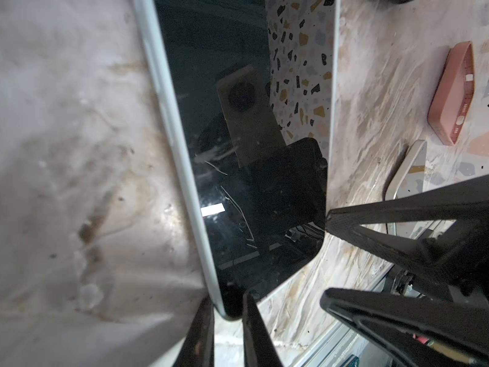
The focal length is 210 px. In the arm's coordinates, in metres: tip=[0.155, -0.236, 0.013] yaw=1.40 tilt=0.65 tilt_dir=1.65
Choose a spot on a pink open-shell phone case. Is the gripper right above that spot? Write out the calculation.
Pink open-shell phone case: at (442, 124)
Spot straight below the gripper: (227, 312)
Gap right in the picture ≈ 0.285 m
Gap up in the picture ≈ 0.073 m
Picture right, in the arm's axes = (cos(yaw), sin(yaw)) = (cos(1.40), sin(1.40)) = (0.170, 0.985)
Picture up, in the arm's axes = (-sin(yaw), cos(yaw)) = (-0.985, 0.170)
Move = gap right × picture right + gap up × picture up = 0.285 × (0.170, 0.985) + 0.073 × (-0.985, 0.170) = (-0.023, 0.293) m
Target = tip + move = (0.155, -0.236) + (-0.023, 0.293) = (0.132, 0.057) m
Distance to move = √((-0.023)² + 0.293²) = 0.294 m
Lined up (within 0.02 m)? 0.294 ≥ 0.02, so no
